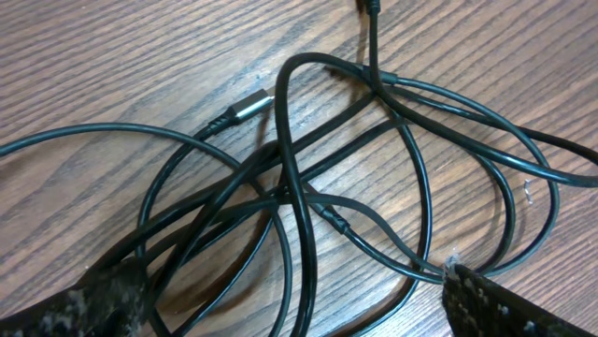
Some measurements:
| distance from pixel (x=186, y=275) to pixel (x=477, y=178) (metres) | 0.185 |
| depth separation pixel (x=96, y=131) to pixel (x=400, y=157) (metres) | 0.025 |
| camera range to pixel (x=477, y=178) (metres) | 0.193 |
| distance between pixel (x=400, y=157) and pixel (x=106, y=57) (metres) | 0.175 |
